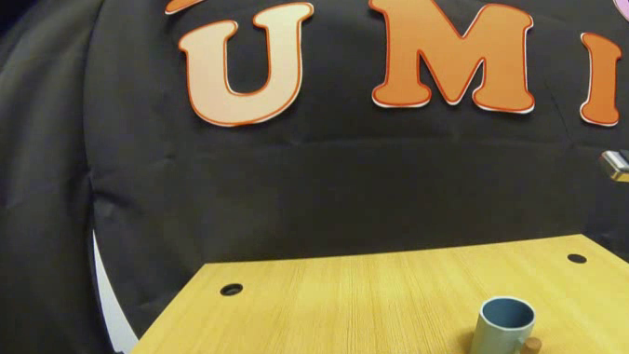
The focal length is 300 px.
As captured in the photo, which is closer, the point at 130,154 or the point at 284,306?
the point at 284,306

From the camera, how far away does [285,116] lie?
64.7cm

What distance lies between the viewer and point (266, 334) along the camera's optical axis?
1.492 ft

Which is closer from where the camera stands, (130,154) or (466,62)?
(466,62)

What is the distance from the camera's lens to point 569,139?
1.792 ft

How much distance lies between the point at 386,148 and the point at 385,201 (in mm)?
140

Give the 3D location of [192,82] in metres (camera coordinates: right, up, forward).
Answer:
(-0.300, 0.269, 0.647)

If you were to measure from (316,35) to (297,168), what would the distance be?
34.2 centimetres

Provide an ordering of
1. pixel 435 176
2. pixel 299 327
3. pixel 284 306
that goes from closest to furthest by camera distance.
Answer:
pixel 299 327, pixel 284 306, pixel 435 176

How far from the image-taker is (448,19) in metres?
0.525

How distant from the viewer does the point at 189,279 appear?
2.474 ft

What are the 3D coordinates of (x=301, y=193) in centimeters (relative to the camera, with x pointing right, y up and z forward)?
(-2.9, -4.2, 68.9)

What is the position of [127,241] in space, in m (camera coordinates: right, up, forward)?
(-0.506, -0.156, 0.665)

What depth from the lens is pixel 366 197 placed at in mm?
674

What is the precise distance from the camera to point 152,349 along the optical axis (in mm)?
415

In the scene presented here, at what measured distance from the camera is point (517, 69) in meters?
0.523

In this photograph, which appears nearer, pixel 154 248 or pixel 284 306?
pixel 284 306

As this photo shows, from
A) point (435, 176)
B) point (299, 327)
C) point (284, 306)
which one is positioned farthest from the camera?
point (435, 176)

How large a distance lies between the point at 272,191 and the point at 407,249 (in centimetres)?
36.8

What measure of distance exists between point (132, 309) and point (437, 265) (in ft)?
2.738

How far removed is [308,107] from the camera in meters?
0.635

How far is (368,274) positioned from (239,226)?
0.345 metres

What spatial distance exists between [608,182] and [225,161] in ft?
3.422
